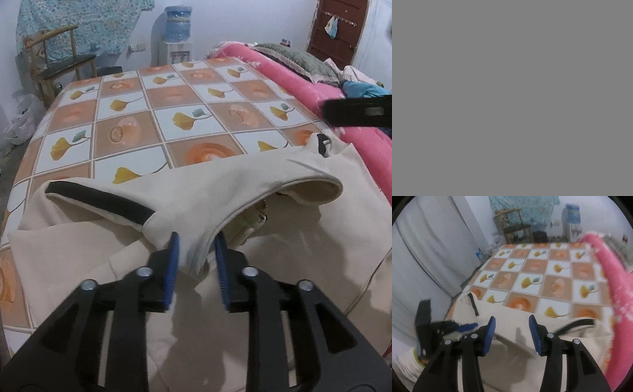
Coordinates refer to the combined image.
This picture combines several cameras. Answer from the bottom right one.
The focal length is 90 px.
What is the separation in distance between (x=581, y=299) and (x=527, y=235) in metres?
1.638

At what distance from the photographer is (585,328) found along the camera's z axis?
0.150m

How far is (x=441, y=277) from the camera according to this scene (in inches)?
42.62

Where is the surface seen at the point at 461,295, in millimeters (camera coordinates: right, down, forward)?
(-223, 0, 378)

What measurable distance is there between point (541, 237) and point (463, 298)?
59.36 inches

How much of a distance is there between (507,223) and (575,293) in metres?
1.885

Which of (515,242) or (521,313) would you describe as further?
(515,242)

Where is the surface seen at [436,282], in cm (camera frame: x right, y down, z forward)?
(-108.7, -19.2, 102.3)

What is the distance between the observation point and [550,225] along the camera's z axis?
4.267 feet

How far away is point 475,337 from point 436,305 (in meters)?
1.437

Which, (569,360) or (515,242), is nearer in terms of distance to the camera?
(569,360)

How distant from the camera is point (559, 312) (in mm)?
217

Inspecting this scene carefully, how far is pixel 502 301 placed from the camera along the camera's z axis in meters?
0.295

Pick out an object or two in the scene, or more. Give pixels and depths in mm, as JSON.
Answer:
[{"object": "cream garment", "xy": [512, 354], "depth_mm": 178}]

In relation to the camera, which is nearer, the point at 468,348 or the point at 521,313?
the point at 468,348

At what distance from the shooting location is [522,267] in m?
0.367

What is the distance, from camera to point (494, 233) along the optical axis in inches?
64.46

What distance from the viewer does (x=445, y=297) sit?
1.184 meters
